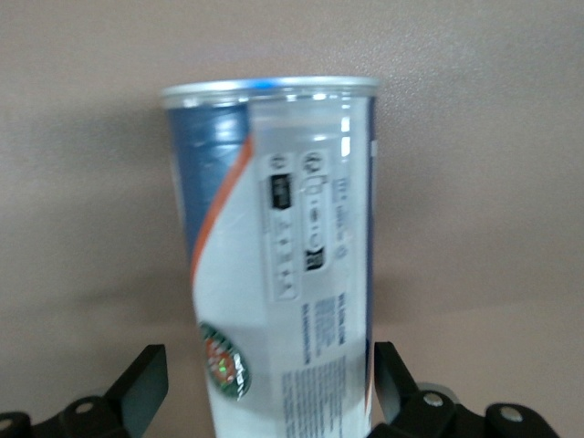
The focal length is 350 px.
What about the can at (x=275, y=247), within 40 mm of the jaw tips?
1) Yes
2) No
2

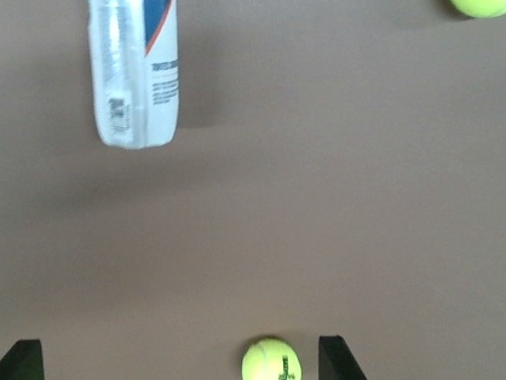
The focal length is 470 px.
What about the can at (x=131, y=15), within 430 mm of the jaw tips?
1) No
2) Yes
2

